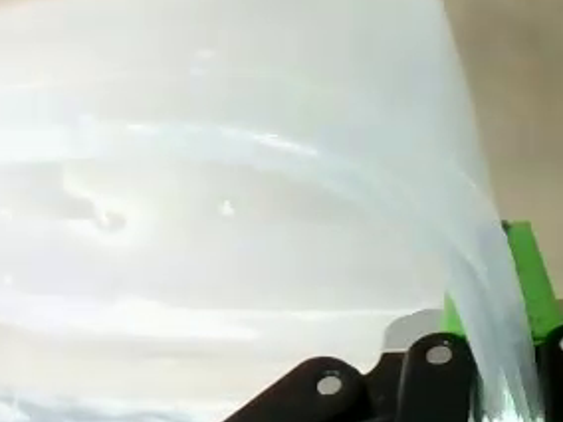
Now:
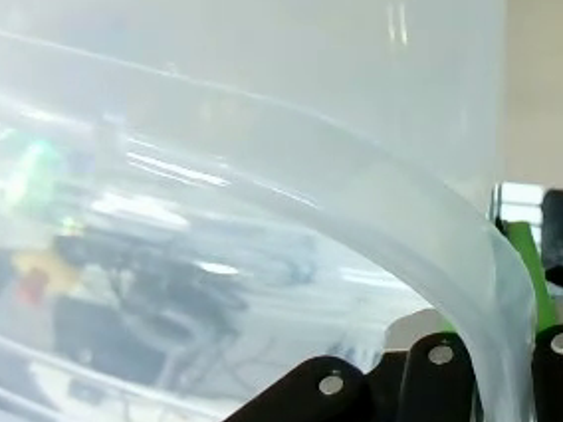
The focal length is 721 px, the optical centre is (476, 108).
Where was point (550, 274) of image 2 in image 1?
out of view
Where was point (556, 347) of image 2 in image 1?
on the gripper
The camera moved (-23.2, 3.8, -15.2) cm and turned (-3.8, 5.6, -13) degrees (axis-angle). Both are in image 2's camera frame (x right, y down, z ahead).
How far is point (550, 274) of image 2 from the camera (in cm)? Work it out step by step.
Same point in image 1: out of view, so can't triangulate
Depth: about 63.9 cm
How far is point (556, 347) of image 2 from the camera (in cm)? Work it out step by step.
Same point in image 1: it moves with the camera, so can't triangulate
Depth: about 10.9 cm
